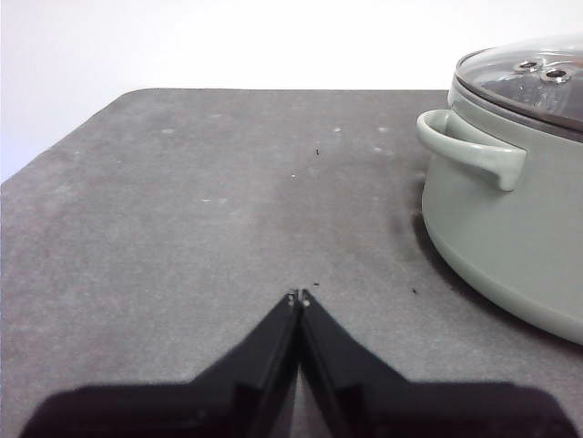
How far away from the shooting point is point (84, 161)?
1.617ft

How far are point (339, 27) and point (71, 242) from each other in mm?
558

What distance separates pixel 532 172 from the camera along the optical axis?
21.6 cm

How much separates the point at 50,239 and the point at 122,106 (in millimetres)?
387

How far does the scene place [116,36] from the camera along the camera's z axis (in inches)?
27.87

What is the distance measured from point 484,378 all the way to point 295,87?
0.627 metres

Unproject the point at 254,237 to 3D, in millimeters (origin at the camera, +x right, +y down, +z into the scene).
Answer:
(-38, 16, 358)

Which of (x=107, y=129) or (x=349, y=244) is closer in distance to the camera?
(x=349, y=244)

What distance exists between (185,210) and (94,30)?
0.496 m

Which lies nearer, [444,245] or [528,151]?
[528,151]

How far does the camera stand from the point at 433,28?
707mm

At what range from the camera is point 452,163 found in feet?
0.881

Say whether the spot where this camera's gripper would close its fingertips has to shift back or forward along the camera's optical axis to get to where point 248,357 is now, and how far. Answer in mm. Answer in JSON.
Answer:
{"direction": "back", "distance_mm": 45}

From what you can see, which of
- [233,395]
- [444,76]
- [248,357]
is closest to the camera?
[233,395]

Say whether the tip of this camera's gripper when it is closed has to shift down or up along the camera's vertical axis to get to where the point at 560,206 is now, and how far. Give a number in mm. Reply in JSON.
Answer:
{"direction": "up", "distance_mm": 33}

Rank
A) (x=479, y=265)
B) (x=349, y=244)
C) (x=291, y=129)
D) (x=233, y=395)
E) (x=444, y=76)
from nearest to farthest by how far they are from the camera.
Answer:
(x=233, y=395), (x=479, y=265), (x=349, y=244), (x=291, y=129), (x=444, y=76)

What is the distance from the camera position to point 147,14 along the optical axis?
69.1 cm

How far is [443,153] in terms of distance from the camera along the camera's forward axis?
0.232 meters

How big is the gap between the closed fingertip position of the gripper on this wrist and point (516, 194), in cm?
15.9

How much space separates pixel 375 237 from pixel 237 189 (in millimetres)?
158

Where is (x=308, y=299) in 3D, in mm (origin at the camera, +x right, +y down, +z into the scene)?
(3, 24, 123)

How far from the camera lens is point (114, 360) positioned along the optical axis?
0.825 ft

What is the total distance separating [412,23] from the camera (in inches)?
27.61

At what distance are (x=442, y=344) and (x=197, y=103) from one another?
1.859 feet

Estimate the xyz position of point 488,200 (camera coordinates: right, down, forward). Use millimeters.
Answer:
(113, -11, 246)

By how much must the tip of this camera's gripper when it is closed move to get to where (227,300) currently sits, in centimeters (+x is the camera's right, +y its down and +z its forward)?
(-5.0, 3.1, 16.1)

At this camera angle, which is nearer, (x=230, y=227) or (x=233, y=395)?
(x=233, y=395)
